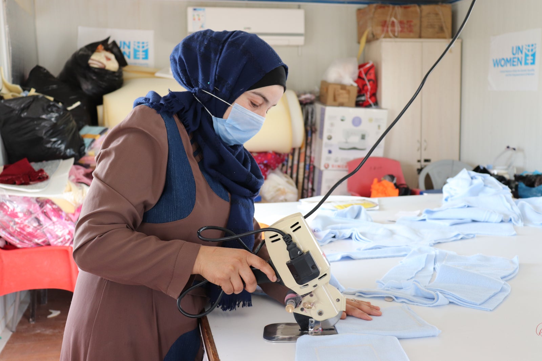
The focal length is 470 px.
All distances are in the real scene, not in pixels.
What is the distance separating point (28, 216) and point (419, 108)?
3.70 m

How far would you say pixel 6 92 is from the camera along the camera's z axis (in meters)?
3.03

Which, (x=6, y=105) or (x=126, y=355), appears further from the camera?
(x=6, y=105)

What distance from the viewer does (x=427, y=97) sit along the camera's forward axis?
15.6 feet

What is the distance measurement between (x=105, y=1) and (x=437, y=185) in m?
3.72

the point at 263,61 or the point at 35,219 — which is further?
the point at 35,219

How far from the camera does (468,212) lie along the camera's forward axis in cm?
213

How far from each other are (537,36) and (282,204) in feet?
9.01

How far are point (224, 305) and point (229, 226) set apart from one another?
0.67 ft

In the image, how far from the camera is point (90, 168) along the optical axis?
3.28m

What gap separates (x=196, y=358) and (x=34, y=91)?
2.65 meters

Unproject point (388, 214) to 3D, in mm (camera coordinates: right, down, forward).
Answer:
(603, 174, 2396)

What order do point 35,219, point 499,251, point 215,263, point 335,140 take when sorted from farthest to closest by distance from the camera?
point 335,140 → point 35,219 → point 499,251 → point 215,263

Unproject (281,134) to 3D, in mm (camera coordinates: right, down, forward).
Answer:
(100, -434, 4352)

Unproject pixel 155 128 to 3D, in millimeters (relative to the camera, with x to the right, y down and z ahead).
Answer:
(-260, -116, 1045)

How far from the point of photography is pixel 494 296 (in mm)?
1315

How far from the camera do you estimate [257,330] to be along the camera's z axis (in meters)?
1.13

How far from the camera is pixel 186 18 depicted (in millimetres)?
4707

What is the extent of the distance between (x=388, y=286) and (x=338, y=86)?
11.0ft

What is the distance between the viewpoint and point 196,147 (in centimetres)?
119

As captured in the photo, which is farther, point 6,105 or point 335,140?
point 335,140

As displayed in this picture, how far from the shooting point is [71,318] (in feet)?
3.59

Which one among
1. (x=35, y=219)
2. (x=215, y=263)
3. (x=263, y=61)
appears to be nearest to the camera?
(x=215, y=263)
